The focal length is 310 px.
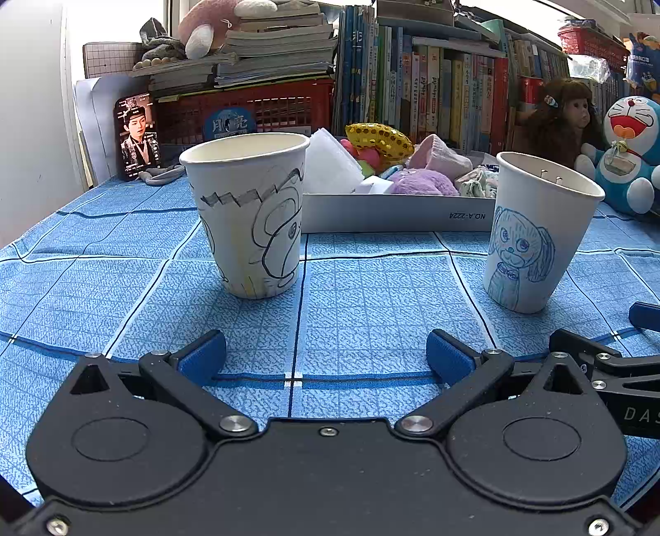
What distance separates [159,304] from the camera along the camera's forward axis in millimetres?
180

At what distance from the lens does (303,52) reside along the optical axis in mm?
444

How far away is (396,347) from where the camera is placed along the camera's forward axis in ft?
0.507

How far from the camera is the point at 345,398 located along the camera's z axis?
129mm

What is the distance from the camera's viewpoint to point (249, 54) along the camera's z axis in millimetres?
439

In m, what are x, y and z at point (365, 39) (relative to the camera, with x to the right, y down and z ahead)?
(0.068, -0.398, 0.450)

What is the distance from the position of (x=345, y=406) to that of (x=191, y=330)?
0.096 meters

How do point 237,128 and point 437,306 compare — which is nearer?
point 437,306

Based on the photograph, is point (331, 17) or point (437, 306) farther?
point (331, 17)

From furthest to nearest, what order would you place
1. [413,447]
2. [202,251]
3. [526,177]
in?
[202,251] > [526,177] > [413,447]

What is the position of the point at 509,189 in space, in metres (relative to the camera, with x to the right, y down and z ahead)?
(0.104, -0.040, 0.152)

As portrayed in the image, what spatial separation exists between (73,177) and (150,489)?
1.668 feet

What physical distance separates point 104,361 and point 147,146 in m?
0.518

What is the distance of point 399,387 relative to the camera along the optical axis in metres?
0.133

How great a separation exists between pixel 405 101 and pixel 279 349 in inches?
21.78

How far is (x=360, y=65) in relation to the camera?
0.476 metres

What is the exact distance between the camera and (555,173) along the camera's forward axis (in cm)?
17.0

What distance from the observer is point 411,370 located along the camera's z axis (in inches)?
5.55

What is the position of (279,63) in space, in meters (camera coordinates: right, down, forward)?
(-0.084, -0.342, 0.452)

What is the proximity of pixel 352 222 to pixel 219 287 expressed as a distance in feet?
0.389

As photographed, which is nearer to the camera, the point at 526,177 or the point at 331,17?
the point at 526,177

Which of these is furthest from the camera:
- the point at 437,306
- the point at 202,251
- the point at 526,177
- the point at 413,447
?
the point at 202,251

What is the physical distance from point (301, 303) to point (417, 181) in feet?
0.551
